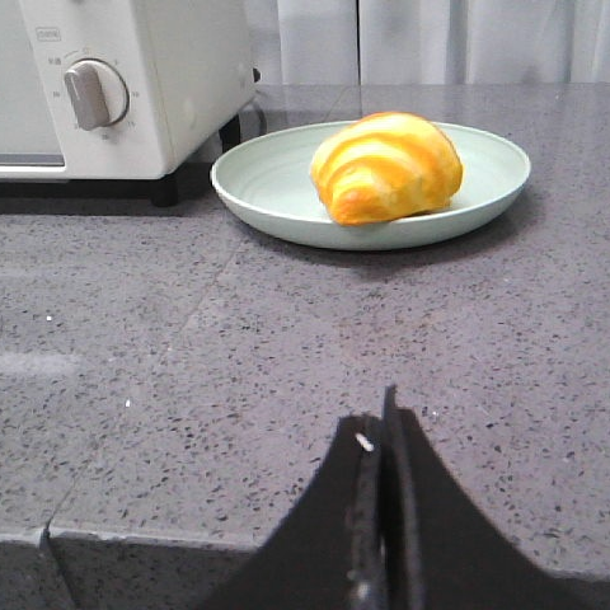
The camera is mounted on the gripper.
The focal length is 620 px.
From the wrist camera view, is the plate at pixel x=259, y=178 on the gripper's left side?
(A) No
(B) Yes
B
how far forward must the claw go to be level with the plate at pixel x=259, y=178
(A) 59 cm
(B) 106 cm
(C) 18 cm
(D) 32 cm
D
